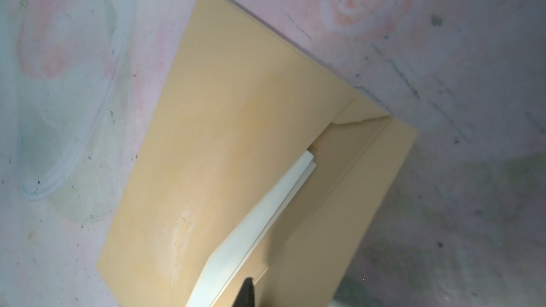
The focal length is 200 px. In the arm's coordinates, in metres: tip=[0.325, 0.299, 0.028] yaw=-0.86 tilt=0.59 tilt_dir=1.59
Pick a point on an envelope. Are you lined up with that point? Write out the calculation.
Envelope: pixel (252, 104)
Where the gripper would land: (271, 288)
Error right in the image ~ -0.014 m
Error up in the image ~ 0.079 m
Image right, in the arm's axes = (cos(yaw), sin(yaw)) = (cos(-0.86), sin(-0.86)) = (0.652, -0.758)
Image up, in the arm's axes = (-sin(yaw), cos(yaw)) = (0.758, 0.652)
Move = error right * image right + error up * image up = -0.014 * (0.652, -0.758) + 0.079 * (0.758, 0.652) = (0.051, 0.062) m
Target = tip + move = (0.325, 0.299) + (0.051, 0.062) = (0.376, 0.361) m
Length of the move = sqrt(0.051**2 + 0.062**2) = 0.080 m
Lined up (within 0.02 m)? 0.080 >= 0.02, so no
